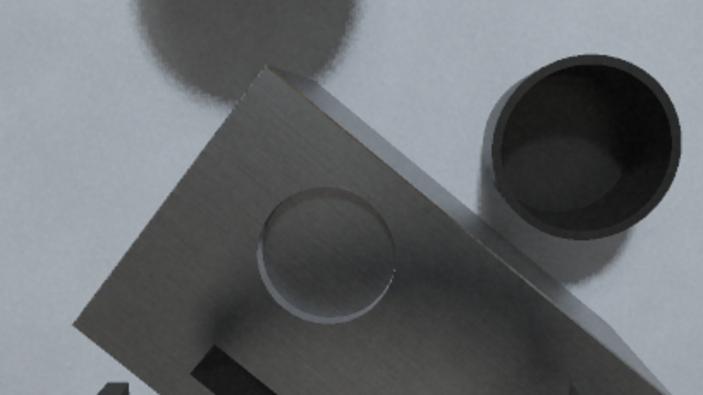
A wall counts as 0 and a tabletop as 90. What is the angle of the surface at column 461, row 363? 90°
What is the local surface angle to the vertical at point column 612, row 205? 1°
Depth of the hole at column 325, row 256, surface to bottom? 0.5 cm
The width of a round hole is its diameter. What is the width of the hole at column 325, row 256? 3.5 cm
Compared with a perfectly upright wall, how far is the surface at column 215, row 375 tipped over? 0°
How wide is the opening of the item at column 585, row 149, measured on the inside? 4.6 cm
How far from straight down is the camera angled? 9°
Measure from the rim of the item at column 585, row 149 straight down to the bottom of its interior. 3.6 cm
